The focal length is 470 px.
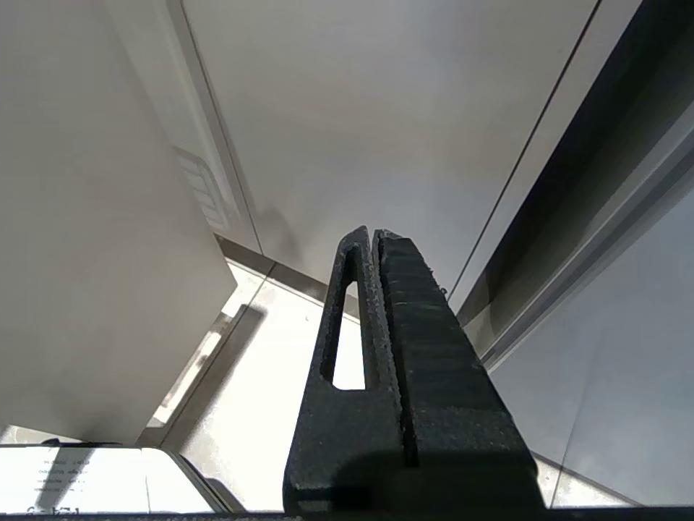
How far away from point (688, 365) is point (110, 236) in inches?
19.52

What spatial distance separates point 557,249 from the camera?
1.292 ft

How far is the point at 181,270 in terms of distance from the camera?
1.880ft

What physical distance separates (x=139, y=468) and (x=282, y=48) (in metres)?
0.46

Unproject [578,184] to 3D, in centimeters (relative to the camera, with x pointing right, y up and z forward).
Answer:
(18.2, 6.0, 36.8)

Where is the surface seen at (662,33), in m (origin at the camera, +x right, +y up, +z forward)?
(0.183, 0.131, 0.270)

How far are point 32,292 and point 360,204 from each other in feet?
1.06

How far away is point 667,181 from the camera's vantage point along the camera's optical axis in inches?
9.85

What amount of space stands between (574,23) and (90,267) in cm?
43.0

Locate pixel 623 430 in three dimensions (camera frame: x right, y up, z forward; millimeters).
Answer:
(279, -172, 470)

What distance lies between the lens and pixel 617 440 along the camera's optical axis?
504 millimetres

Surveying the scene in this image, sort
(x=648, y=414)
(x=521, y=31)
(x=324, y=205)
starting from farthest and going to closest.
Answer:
(x=324, y=205) > (x=648, y=414) > (x=521, y=31)

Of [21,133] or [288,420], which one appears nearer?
[21,133]

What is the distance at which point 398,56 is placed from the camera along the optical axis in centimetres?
34.4

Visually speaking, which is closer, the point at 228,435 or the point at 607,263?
the point at 607,263

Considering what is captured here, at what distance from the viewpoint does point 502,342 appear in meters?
0.49

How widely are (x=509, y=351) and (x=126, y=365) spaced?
43.9cm

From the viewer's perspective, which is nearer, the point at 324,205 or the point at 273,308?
the point at 324,205

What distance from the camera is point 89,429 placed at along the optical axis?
537 millimetres

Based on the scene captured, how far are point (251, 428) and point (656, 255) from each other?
2.153 ft

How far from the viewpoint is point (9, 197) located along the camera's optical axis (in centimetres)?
32.4

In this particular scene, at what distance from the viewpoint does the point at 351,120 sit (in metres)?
0.42

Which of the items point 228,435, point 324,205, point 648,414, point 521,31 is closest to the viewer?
point 521,31
